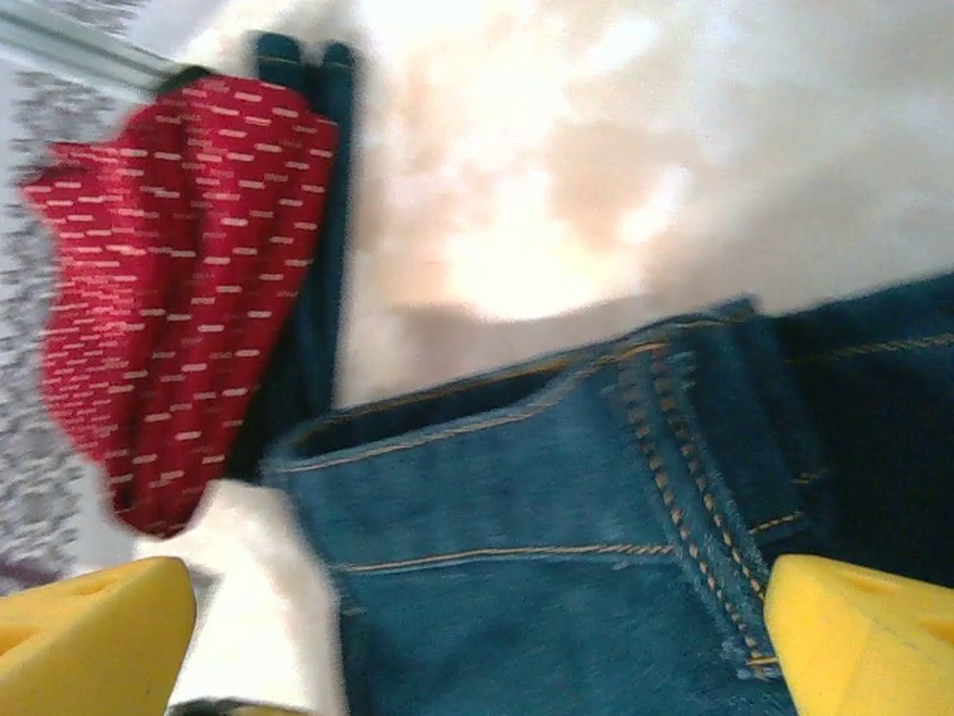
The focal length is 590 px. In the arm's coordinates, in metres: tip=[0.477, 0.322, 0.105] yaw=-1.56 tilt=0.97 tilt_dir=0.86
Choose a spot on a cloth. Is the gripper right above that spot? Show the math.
Cloth: pixel (184, 220)
Going straight down, the gripper lands at: (725, 529)
Offset right in the picture ≈ -0.198 m
Offset up in the picture ≈ 0.119 m
Picture right, in the arm's axes = (cos(yaw), sin(yaw)) = (cos(-1.56), sin(-1.56)) = (0.011, -1.000)
Picture up, in the arm's axes = (-sin(yaw), cos(yaw)) = (1.000, 0.011)
Move = offset right * picture right + offset up * picture up = -0.198 * (0.011, -1.000) + 0.119 * (1.000, 0.011) = (0.117, 0.199) m
Goal = tip + move = (0.477, 0.322) + (0.117, 0.199) = (0.594, 0.521) m
Length of the move = sqrt(0.117^2 + 0.199^2) = 0.231 m
Lined up (within 0.02 m)? 0.231 >= 0.02, so no
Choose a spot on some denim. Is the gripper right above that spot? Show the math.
Denim: pixel (295, 391)
Going straight down, the gripper lands at: (725, 529)
Offset right in the picture ≈ -0.188 m
Offset up in the picture ≈ 0.046 m
Picture right, in the arm's axes = (cos(yaw), sin(yaw)) = (cos(-1.56), sin(-1.56)) = (0.011, -1.000)
Picture up, in the arm's axes = (-sin(yaw), cos(yaw)) = (1.000, 0.011)
Move = offset right * picture right + offset up * picture up = -0.188 * (0.011, -1.000) + 0.046 * (1.000, 0.011) = (0.044, 0.189) m
Goal = tip + move = (0.477, 0.322) + (0.044, 0.189) = (0.521, 0.511) m
Length of the move = sqrt(0.044^2 + 0.189^2) = 0.194 m
Lined up (within 0.02 m)? 0.194 >= 0.02, so no
